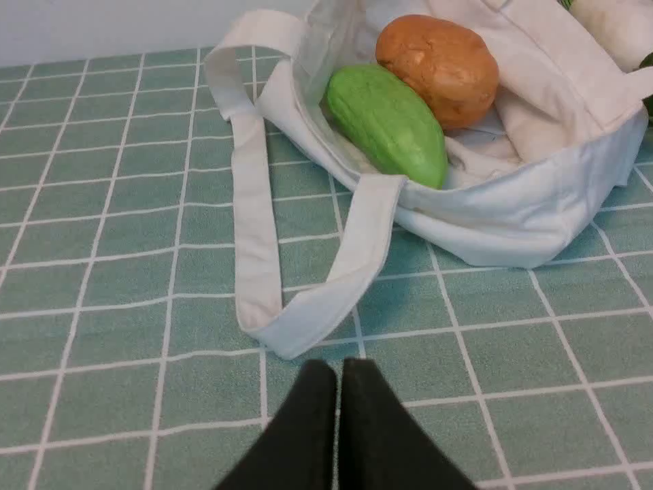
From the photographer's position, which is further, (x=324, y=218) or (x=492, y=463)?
(x=324, y=218)

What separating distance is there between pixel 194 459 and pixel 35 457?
0.067 metres

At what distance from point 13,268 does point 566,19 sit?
0.359m

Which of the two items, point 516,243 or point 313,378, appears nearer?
point 313,378

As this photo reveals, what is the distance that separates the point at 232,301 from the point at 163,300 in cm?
3.6

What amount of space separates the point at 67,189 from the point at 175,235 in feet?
0.292

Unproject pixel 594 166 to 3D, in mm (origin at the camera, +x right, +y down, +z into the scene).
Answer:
(134, -39, 310)

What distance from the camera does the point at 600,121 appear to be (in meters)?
0.354

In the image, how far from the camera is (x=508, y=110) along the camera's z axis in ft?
1.325

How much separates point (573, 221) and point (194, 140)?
0.250 meters

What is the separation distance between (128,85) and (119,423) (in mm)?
305

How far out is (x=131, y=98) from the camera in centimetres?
47.0

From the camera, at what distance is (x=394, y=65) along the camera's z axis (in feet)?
1.276

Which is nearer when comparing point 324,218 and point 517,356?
point 517,356

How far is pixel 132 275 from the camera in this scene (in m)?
0.332

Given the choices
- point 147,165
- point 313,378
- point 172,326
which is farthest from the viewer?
point 147,165

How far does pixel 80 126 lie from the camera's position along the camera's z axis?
443 mm

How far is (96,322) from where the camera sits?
1.012 feet

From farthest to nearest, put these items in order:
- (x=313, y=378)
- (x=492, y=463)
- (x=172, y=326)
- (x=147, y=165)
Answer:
(x=147, y=165) > (x=172, y=326) > (x=492, y=463) > (x=313, y=378)

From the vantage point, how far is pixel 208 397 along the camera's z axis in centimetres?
27.5

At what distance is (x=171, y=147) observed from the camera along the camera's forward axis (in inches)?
16.54

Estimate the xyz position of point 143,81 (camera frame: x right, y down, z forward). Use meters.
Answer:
(-0.145, -0.130, 0.490)

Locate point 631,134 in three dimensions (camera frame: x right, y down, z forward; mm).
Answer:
(166, -60, 338)
